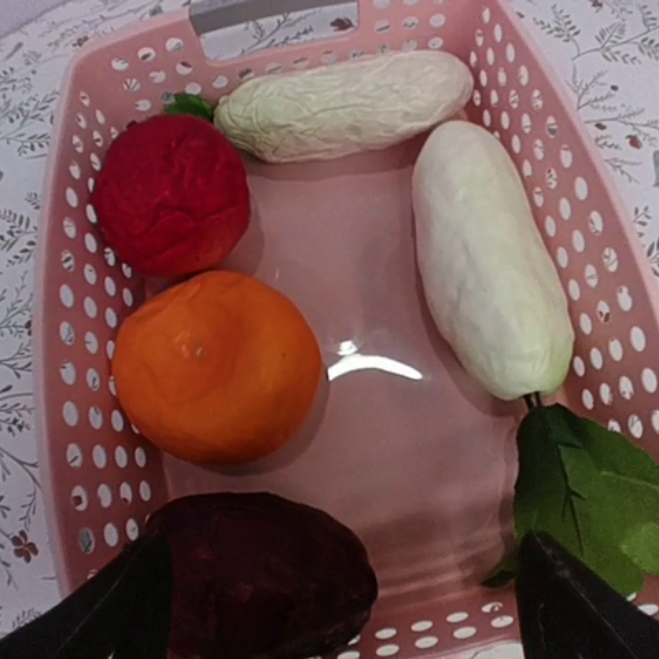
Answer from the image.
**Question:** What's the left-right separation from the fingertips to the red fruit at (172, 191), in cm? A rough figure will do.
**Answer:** 7 cm left

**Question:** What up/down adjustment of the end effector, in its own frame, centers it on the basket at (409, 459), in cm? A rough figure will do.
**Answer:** 5 cm down

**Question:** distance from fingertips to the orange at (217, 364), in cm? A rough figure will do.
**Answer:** 9 cm

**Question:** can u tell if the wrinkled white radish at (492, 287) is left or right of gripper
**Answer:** Right

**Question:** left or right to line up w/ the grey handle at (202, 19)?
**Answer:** Left

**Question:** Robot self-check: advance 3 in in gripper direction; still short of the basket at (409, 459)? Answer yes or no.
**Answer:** Yes

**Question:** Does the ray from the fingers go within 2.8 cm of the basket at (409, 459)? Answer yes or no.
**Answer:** No

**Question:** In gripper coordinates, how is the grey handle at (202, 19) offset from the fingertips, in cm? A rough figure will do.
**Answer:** 7 cm left, 14 cm up, 16 cm forward

